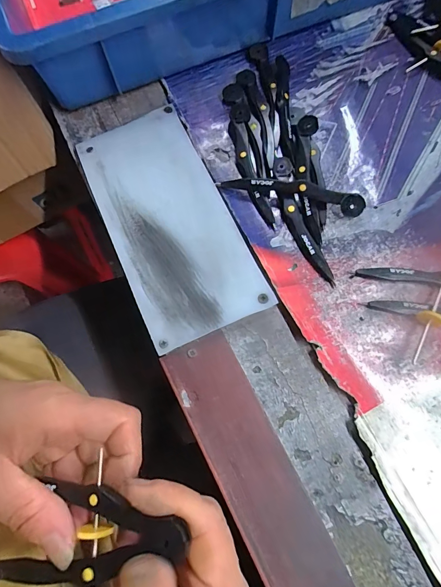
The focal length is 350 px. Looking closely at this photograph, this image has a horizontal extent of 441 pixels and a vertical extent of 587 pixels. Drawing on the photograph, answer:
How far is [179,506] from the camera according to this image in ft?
0.54

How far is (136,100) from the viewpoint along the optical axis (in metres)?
0.33

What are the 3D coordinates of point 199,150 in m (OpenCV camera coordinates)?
(-0.018, -0.122, 0.299)

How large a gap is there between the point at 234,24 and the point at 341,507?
387 mm

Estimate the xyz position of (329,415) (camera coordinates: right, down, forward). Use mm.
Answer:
(76, 85, 246)

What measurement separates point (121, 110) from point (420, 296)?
30.0 cm

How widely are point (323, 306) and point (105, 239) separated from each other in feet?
2.53

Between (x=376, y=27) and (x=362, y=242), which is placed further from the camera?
(x=376, y=27)

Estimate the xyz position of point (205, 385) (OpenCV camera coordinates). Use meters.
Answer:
(-0.011, 0.066, 0.251)

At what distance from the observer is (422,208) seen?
28.4cm

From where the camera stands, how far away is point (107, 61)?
0.916ft

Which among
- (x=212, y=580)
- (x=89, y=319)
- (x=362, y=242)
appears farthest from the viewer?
(x=89, y=319)

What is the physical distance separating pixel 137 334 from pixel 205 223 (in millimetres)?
210

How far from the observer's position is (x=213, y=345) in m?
0.26

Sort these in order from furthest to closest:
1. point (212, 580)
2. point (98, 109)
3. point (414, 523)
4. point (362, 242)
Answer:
point (98, 109), point (362, 242), point (414, 523), point (212, 580)

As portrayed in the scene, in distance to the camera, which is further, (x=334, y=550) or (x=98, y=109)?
(x=98, y=109)

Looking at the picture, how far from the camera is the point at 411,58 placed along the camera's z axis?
0.33m

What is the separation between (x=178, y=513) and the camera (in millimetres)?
164

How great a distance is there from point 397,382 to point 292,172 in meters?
0.18

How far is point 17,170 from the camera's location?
340 millimetres

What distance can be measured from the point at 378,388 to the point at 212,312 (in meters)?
0.13

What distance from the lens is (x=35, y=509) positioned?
6.63 inches

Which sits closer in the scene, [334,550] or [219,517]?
[219,517]
